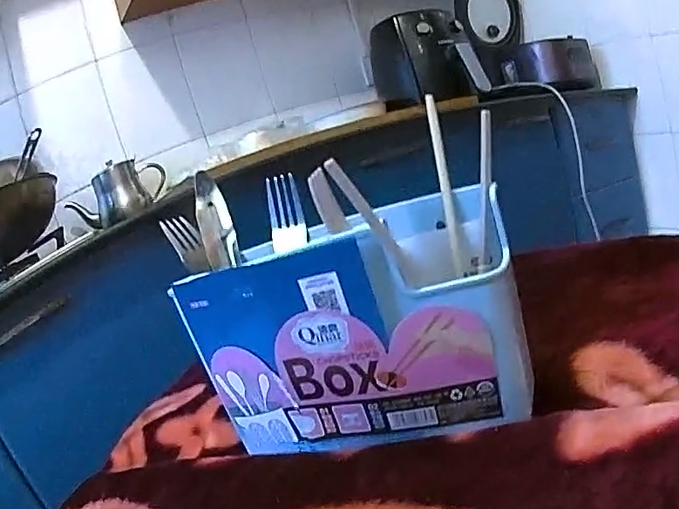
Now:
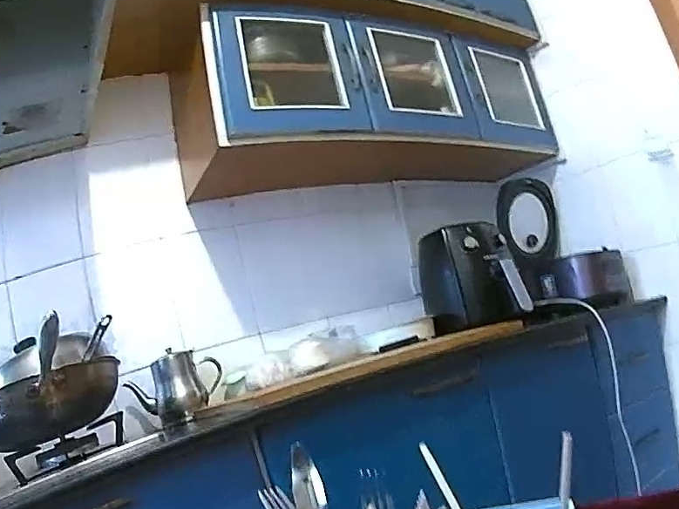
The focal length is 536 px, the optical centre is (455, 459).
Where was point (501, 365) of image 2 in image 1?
[455, 139]
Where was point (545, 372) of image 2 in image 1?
[503, 148]
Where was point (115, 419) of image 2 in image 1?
[56, 235]
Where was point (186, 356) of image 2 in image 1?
[128, 166]
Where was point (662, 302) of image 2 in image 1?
[631, 92]
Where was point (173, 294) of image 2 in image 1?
[112, 110]
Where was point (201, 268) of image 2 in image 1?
[140, 82]
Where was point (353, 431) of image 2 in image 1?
hidden
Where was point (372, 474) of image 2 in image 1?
hidden
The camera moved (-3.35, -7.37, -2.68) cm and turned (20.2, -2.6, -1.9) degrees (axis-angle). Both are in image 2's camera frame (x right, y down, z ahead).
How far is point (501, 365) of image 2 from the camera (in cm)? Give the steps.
In image 1: (455, 139)
Lens distortion: too large to triangulate
Depth by eye ≈ 106.4 cm
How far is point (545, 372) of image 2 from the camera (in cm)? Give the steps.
In image 1: (503, 148)
Lens distortion: too large to triangulate
Depth by eye ≈ 115.5 cm
